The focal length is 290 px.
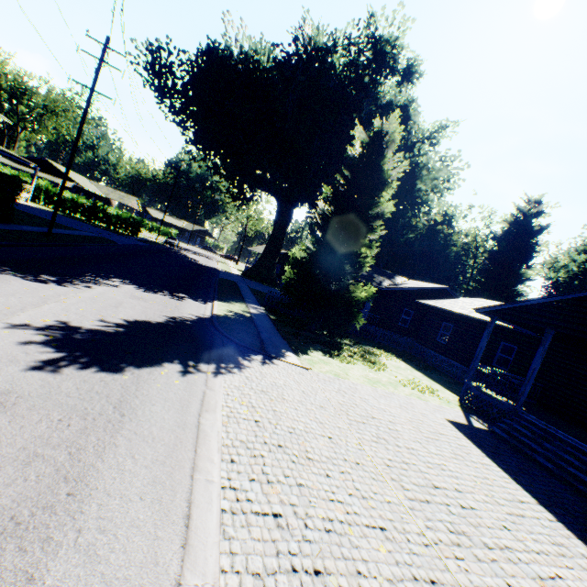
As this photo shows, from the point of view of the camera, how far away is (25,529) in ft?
8.85

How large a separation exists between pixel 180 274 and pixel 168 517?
20.6 m

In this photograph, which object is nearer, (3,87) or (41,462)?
(41,462)

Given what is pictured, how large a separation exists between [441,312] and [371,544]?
22709 millimetres

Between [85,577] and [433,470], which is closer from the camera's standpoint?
[85,577]

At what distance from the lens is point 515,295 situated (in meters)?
40.1

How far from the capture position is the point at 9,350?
5.27m

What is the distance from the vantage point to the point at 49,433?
3840mm

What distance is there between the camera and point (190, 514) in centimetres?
343

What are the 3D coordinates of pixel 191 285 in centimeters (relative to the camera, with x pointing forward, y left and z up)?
(1919, 669, 51)

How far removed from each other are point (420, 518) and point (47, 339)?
7824 millimetres

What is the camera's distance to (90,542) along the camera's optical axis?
2.78 m

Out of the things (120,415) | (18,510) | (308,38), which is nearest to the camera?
(18,510)

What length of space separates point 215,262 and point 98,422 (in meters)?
49.2

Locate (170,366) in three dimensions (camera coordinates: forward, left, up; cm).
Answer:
(690, 290, -171)

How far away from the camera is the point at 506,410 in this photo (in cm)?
1228

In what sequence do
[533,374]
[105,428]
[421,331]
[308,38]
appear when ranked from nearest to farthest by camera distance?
[105,428], [533,374], [421,331], [308,38]

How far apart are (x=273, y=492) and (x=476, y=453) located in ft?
24.0

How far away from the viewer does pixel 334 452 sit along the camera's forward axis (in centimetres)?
579

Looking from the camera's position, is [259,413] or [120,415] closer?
[120,415]

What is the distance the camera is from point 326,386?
9.48 metres

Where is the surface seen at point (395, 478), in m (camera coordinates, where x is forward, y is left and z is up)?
(5.75, -2.00, -3.62)

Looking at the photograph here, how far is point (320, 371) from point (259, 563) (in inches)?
314
